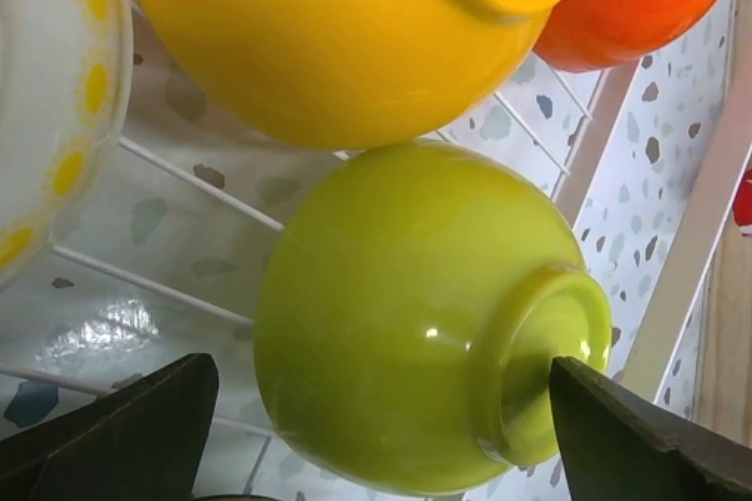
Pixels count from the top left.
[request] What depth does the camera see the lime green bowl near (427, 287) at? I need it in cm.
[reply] 13.4 centimeters.
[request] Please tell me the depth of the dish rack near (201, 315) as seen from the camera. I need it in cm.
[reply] 19.1 centimeters.
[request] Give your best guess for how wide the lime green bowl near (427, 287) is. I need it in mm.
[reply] 80 millimeters.
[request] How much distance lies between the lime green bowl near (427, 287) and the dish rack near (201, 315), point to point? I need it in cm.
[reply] 9.4 centimeters.
